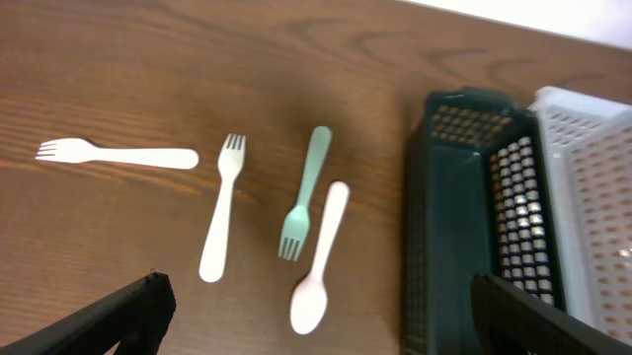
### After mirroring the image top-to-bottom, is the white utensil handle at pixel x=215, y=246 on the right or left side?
Left

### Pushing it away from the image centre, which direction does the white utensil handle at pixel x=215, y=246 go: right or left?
Left

